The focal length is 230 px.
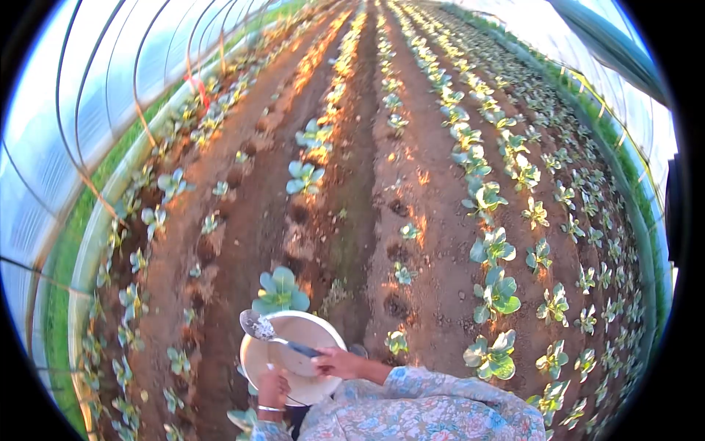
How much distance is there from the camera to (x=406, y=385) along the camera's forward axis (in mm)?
344

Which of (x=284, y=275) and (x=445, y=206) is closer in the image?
(x=284, y=275)

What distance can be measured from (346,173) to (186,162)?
1.60m

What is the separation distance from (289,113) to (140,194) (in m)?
1.85

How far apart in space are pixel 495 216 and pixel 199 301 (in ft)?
7.67

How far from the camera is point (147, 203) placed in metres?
1.64

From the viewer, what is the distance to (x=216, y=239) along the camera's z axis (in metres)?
1.45

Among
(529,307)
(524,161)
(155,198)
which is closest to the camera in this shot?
(529,307)

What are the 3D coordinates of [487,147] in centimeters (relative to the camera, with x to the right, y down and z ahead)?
(162.9, -68.5, 201.9)

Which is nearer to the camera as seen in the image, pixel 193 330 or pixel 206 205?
pixel 193 330

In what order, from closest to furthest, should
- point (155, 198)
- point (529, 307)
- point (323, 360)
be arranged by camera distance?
point (323, 360)
point (529, 307)
point (155, 198)

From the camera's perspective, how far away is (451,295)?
4.219 feet

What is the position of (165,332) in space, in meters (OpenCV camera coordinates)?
(-1.231, 0.868, 1.048)

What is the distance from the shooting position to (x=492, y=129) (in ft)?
6.45

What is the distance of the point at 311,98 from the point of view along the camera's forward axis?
225.0 cm

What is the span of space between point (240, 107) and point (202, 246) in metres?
1.69

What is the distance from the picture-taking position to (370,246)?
1505 millimetres

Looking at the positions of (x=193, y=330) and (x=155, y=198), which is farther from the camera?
(x=155, y=198)

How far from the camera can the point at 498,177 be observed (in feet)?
5.86

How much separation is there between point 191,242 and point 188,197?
0.42 metres

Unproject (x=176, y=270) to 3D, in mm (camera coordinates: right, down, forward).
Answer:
(-1272, 468, 1369)

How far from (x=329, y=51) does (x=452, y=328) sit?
375.3 cm

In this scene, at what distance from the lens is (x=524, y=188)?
1.50 meters
